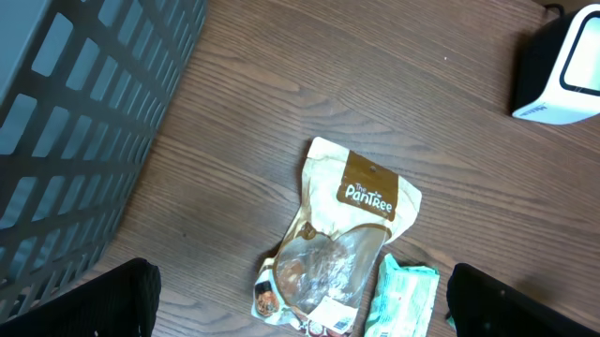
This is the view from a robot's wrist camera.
Measured from the fingertips, the dark grey slatted basket at column 95, row 52 is 16 centimetres away.
Measured along the approach axis, the fingertips are short of the PaniTree treat pouch at column 361, row 201 by 21 centimetres.
The off-center distance of the PaniTree treat pouch at column 361, row 201 from the gripper centerline is 6 centimetres to the right.
